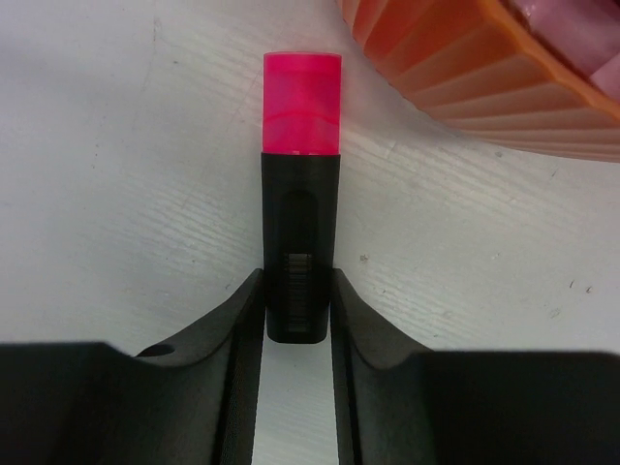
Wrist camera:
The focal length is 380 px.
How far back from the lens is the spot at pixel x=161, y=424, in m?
The spot at pixel x=161, y=424 sits about 0.051 m away.
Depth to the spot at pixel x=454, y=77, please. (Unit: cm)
Depth: 7.4 cm.
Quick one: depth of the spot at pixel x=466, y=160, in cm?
Roughly 14.2 cm.
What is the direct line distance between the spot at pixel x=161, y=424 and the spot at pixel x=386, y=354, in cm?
About 4.1 cm.
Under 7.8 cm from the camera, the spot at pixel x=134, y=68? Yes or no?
No
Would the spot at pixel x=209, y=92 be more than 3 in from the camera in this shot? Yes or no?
Yes
